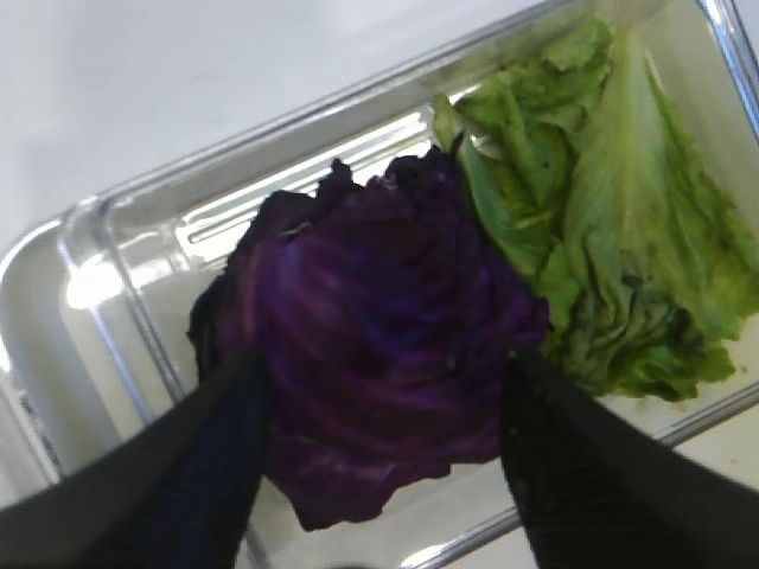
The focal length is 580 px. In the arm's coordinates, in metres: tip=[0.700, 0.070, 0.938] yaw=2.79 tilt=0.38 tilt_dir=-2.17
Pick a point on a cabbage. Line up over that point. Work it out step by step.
Cabbage: pixel (380, 308)
Spot straight below the gripper: (368, 353)
Offset right in the image ≈ 0.004 m
Offset up in the image ≈ 0.012 m
Image right, in the arm's axes = (cos(yaw), sin(yaw)) = (cos(2.79), sin(2.79)) = (-0.939, 0.344)
Image up, in the arm's axes = (-sin(yaw), cos(yaw)) = (-0.344, -0.939)
Move = offset right * image right + offset up * image up = 0.004 * (-0.939, 0.344) + 0.012 * (-0.344, -0.939) = (-0.008, -0.010) m
Target = tip + move = (0.700, 0.070) + (-0.008, -0.010) = (0.692, 0.060) m
Distance to move = sqrt((-0.008)^2 + (-0.010)^2) = 0.013 m
Lined up already (within 0.02 m)? 0.013 < 0.02, so yes
